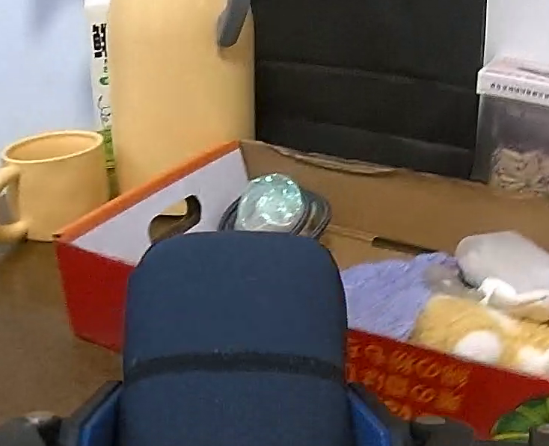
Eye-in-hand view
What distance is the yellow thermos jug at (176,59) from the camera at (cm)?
About 45.3 cm.
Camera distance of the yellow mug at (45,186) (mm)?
Roughly 439 mm.
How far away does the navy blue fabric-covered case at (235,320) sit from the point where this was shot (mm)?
That's 112 mm.
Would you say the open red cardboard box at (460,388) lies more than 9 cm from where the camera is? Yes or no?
Yes.
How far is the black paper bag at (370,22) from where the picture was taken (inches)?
Somewhere near 21.0 in.
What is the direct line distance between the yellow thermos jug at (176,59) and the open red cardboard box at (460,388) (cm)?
About 35.1 cm.
